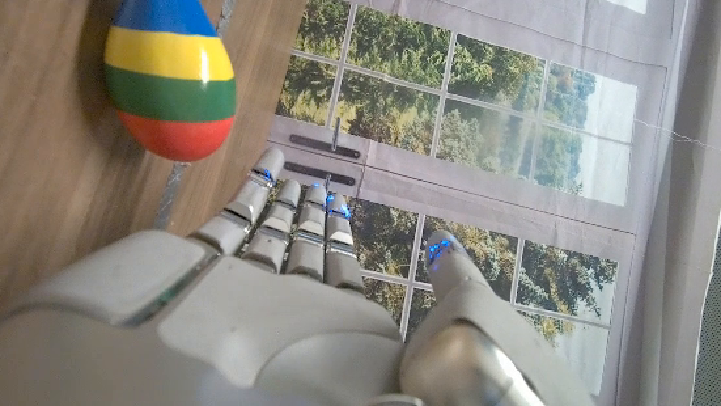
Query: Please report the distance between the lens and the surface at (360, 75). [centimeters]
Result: 54.3 centimeters
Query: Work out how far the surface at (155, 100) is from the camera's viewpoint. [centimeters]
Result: 12.7 centimeters
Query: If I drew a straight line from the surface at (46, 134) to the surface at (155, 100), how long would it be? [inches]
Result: 1.7 inches
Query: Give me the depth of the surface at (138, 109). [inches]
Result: 5.1 inches
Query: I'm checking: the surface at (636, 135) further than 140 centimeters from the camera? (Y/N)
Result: N
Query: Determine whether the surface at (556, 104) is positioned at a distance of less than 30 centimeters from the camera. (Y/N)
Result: N
